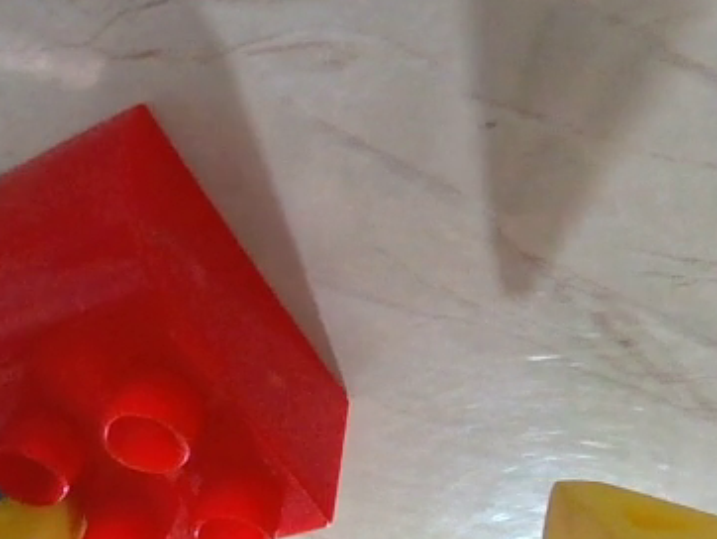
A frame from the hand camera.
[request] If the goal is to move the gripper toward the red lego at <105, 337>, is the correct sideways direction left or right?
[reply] Left
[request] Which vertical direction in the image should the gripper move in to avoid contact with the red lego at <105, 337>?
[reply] Down
